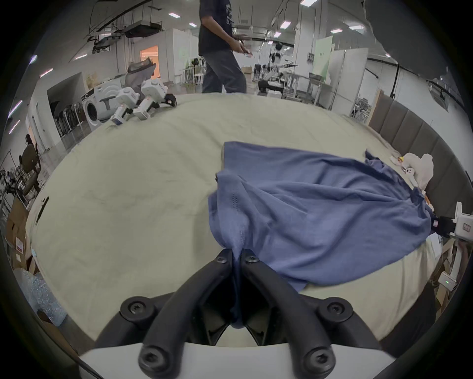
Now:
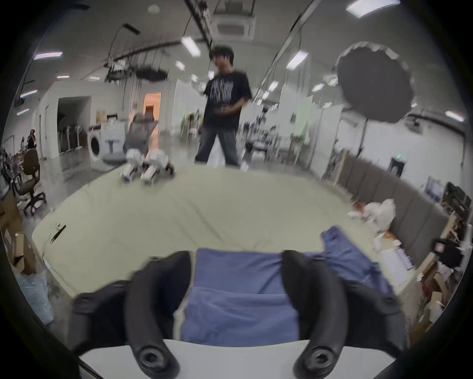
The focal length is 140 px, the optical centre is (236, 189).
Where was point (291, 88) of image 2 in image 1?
[307, 27]
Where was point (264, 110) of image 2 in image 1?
[278, 48]
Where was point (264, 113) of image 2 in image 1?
[278, 51]
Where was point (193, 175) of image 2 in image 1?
[199, 102]
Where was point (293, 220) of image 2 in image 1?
[340, 150]
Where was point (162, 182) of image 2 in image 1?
[161, 113]
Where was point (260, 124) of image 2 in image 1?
[274, 62]
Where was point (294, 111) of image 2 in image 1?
[311, 51]
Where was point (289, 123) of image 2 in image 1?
[306, 62]
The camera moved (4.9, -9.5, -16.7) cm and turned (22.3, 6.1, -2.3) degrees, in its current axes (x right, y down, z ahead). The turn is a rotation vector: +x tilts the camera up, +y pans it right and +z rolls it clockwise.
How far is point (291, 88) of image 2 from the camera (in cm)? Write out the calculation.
Match in image 1: (307, 27)
Lens distortion: too large to triangulate
Depth ≈ 462.9 cm
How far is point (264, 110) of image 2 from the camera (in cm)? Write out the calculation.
Match in image 1: (278, 48)
Lens distortion: too large to triangulate
Depth ≈ 367.7 cm
